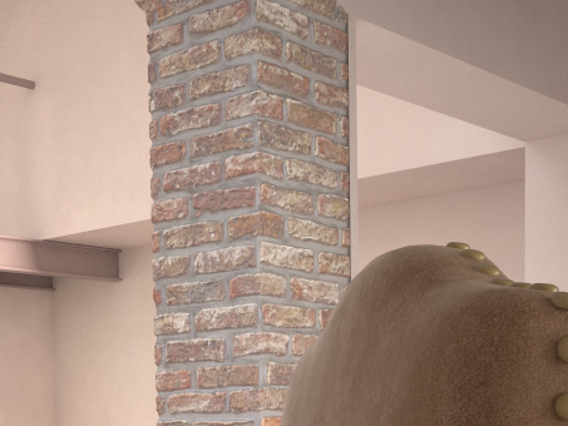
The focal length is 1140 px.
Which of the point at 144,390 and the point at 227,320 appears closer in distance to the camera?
the point at 227,320

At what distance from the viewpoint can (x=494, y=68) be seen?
417 centimetres

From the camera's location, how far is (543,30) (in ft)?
14.7

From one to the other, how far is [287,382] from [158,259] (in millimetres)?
526

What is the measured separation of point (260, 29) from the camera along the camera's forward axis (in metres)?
3.19

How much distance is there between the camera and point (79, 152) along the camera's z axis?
7080 millimetres

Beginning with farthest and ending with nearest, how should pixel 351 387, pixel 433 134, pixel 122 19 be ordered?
pixel 122 19 → pixel 433 134 → pixel 351 387

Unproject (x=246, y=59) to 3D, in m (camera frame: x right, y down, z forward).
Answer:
(-0.10, -0.39, 3.18)

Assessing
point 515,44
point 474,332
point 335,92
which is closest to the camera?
point 474,332

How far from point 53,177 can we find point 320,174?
13.7 feet

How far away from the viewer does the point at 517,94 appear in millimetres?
4425

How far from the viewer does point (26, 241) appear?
714 cm

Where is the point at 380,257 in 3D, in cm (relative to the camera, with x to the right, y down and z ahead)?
(7, 4, 91)

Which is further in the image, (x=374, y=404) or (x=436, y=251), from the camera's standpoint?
(x=436, y=251)

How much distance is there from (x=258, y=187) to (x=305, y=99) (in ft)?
1.10

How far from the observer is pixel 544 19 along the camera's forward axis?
4.50 meters

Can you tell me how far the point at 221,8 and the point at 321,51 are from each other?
33cm

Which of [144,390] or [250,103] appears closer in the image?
[250,103]

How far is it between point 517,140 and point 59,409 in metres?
4.11

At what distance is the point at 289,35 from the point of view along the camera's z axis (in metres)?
3.29

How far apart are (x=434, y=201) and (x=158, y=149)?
317 centimetres

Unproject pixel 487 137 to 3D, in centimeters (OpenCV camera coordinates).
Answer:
(89, -31, 537)

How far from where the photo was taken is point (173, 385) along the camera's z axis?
320 cm
